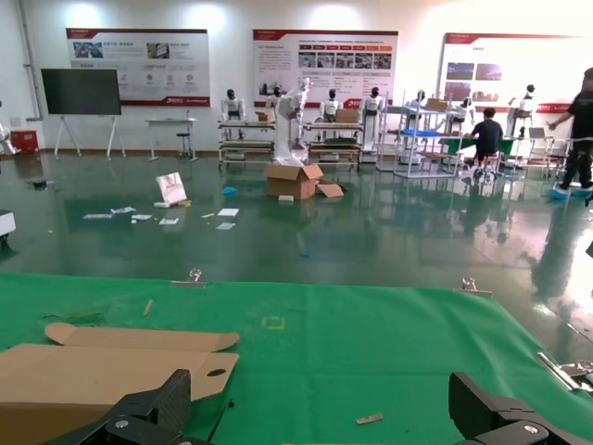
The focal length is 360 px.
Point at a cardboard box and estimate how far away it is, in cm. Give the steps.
Position in the image: (287, 180)
Edges: (267, 180), (315, 181)
Apparent size = √((315 − 267)² + (181 − 180)²) = 48 px
True size ≈ 63.4 cm
Depth = focal length × true size / apparent size = 360 × 63.4 / 48 = 475.5 cm
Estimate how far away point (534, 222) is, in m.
4.47
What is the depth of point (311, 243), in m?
3.56
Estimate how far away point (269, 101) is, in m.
7.12
